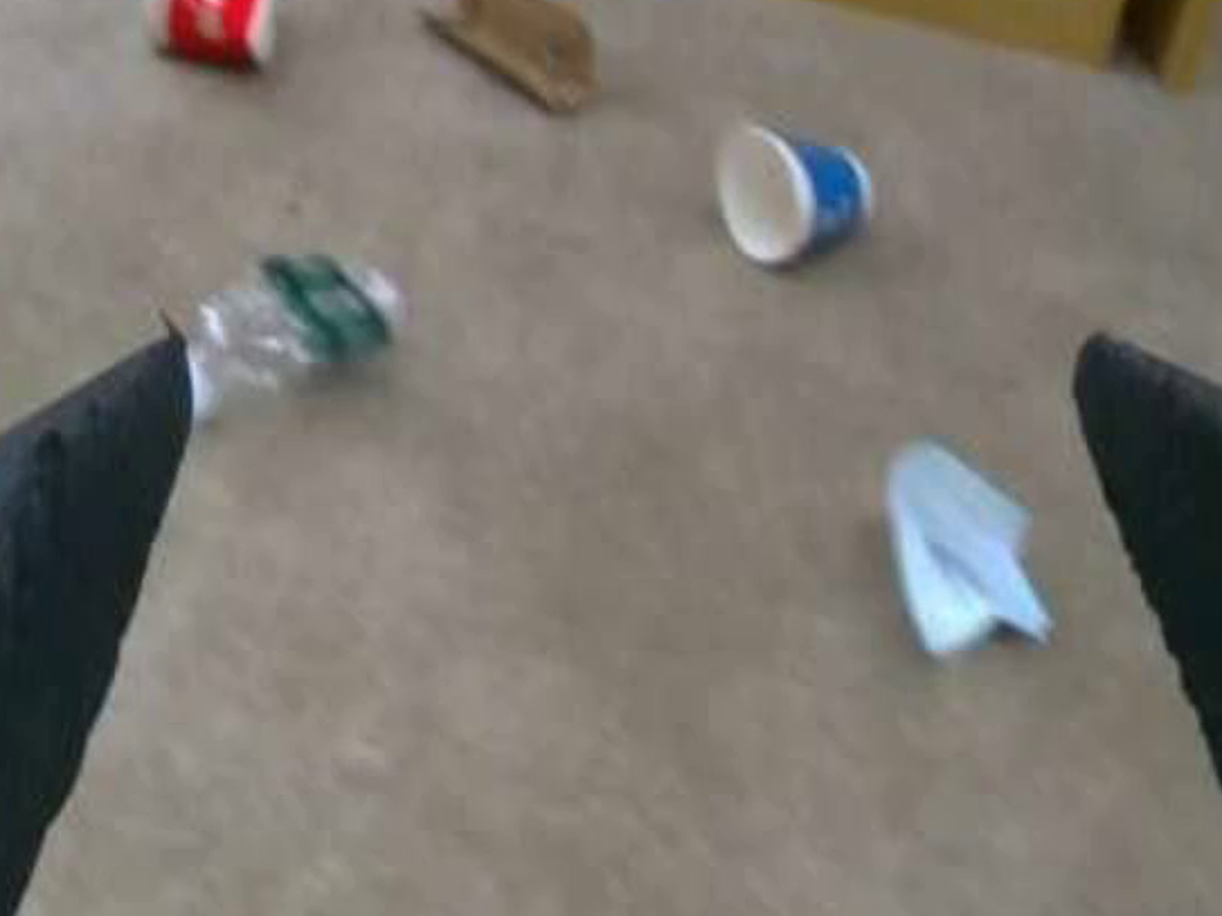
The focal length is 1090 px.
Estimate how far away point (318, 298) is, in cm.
71.1
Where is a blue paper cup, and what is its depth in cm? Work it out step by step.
Position in the image: (797, 196)
Opposite edges: (719, 184), (863, 222)
Size in the image = √((863 - 719)² + (222 - 184)²) = 149 px
True size ≈ 12.1 cm
Distance from the camera = focal length · true size / size in the image = 1090 · 12.1 / 149 = 88.5 cm
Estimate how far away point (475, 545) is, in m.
0.642
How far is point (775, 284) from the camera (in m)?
0.867
